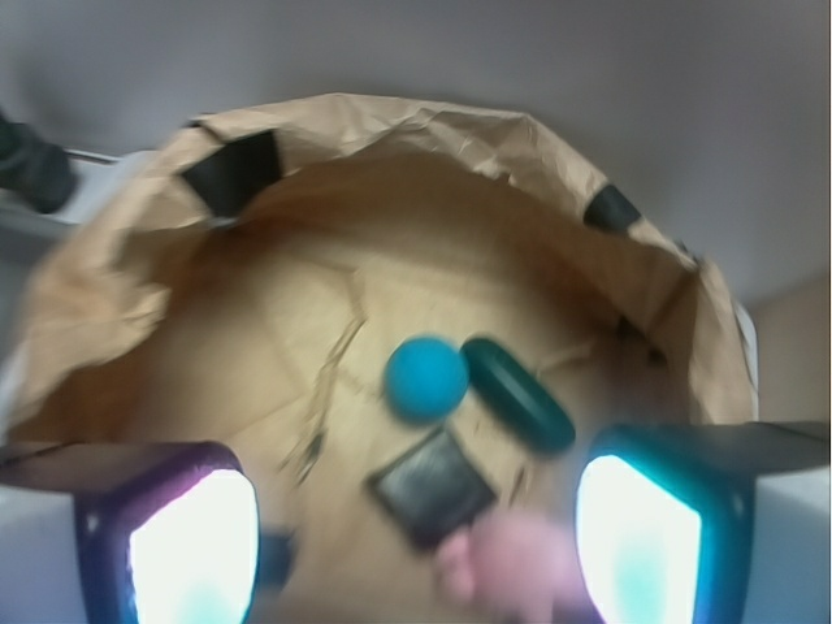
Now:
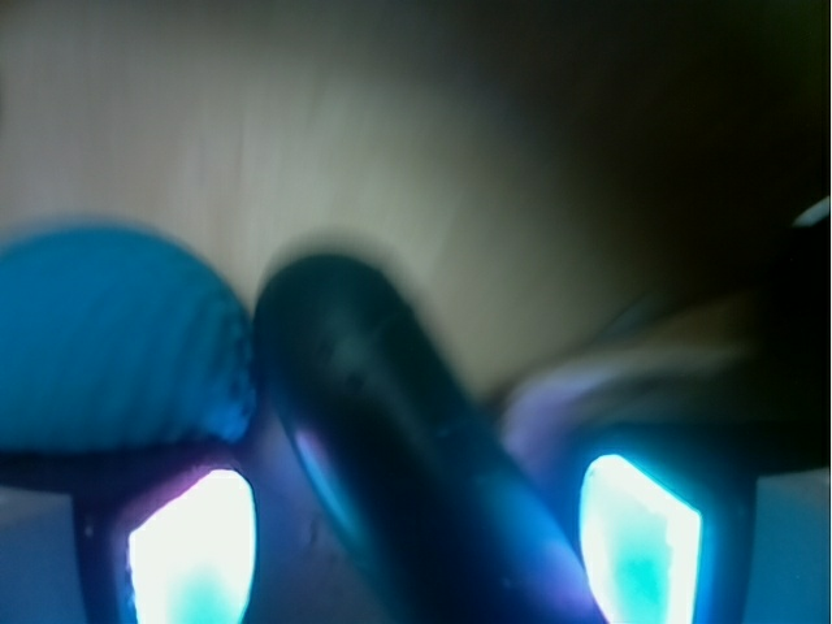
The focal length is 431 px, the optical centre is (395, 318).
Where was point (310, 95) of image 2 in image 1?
[462, 289]
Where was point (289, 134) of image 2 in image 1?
[456, 300]
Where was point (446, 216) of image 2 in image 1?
[506, 322]
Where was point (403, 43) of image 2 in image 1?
[489, 272]
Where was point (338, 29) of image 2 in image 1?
[469, 269]
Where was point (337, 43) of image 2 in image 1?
[469, 273]
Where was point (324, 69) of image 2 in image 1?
[466, 281]
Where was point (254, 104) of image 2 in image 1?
[445, 292]
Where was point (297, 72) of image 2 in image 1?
[458, 282]
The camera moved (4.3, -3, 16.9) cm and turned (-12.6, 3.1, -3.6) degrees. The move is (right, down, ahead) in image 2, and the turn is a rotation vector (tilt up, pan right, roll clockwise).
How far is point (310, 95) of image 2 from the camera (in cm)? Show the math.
In image 1: (462, 289)
Lens distortion: small
Without the rotation = (462, 289) rotated by (12.6, -3.1, 3.6) degrees = (445, 195)
Disparity in x = 445 - 310 = 135 px
Pixels from centre = 445 - 395 = 50 px
Depth = (focal length * move right - pixels from centre * move ahead) / disparity = (431 * 4.3 - 50 * 16.9) / 135 = (1853.3 - 845) / 135 = 1008.3 / 135 = 7.5 cm
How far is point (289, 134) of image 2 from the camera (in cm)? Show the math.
In image 1: (456, 300)
Lens distortion: small
Without the rotation = (456, 300) rotated by (12.6, -3.1, 3.6) degrees = (438, 206)
Disparity in x = 438 - 289 = 149 px
Pixels from centre = 438 - 395 = 43 px
Depth = (focal length * move right - pixels from centre * move ahead) / disparity = (431 * 4.3 - 43 * 16.9) / 149 = (1853.3 - 726.7) / 149 = 1126.6 / 149 = 7.6 cm
